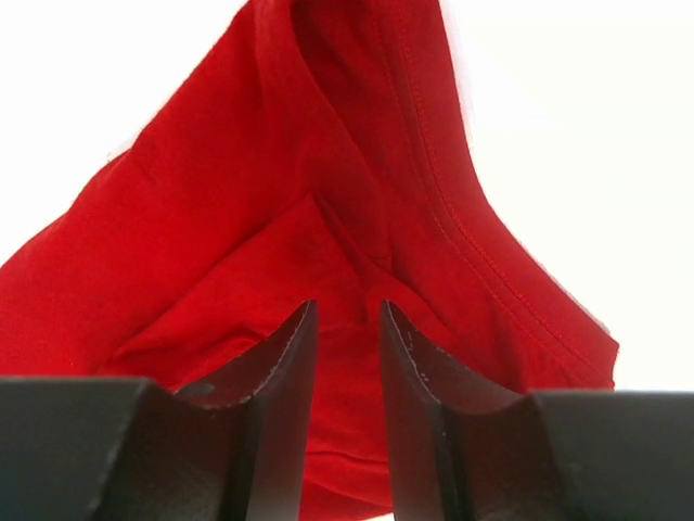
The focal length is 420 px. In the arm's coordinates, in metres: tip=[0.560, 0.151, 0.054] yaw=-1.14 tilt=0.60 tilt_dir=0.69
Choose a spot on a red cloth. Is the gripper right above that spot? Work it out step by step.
Red cloth: at (301, 173)
Where the gripper would land: (352, 297)
Gap right in the picture: about -0.019 m
Gap up in the picture: about 0.047 m
Picture right, in the arm's axes = (cos(yaw), sin(yaw)) = (cos(-1.14), sin(-1.14)) = (0.418, -0.909)
Picture up, in the arm's axes = (-sin(yaw), cos(yaw)) = (0.909, 0.418)
Move = gap right * picture right + gap up * picture up = -0.019 * (0.418, -0.909) + 0.047 * (0.909, 0.418) = (0.035, 0.037) m
Goal = tip + move = (0.560, 0.151) + (0.035, 0.037) = (0.595, 0.188) m
Distance to move = sqrt(0.035^2 + 0.037^2) = 0.051 m
Lined up (within 0.02 m)? 0.051 >= 0.02, so no
